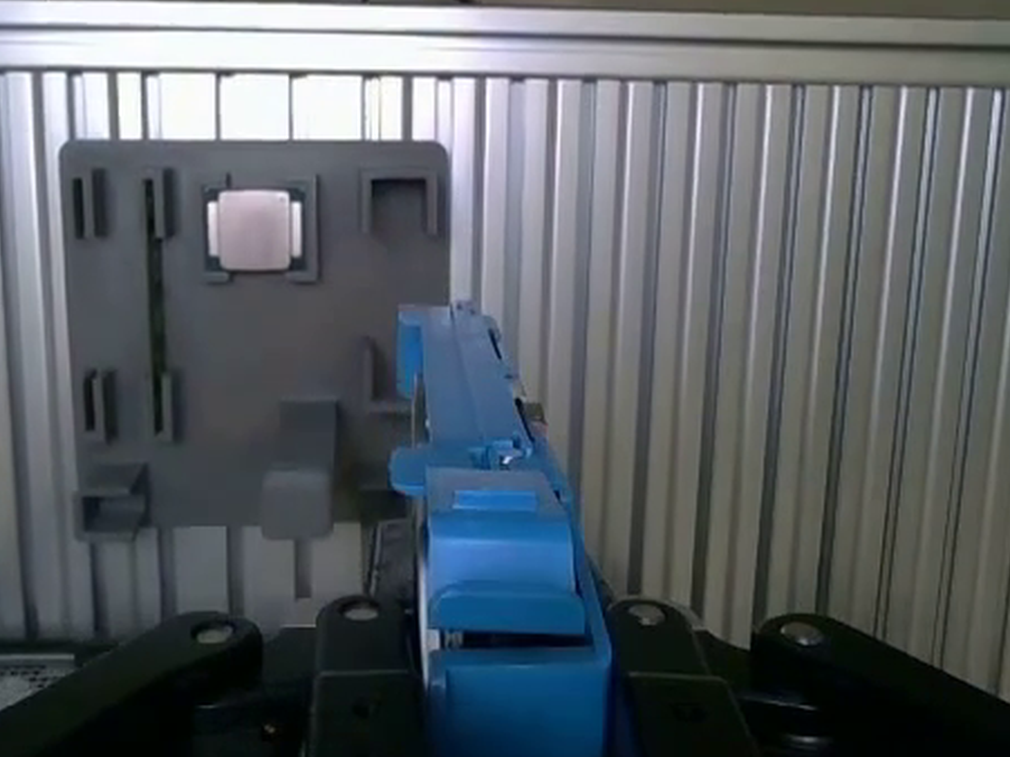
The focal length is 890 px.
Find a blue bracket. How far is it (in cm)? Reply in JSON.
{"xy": [518, 634], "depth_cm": 11.2}
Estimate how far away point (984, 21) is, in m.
0.50
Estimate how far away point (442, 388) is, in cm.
18.1
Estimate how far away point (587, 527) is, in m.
0.52
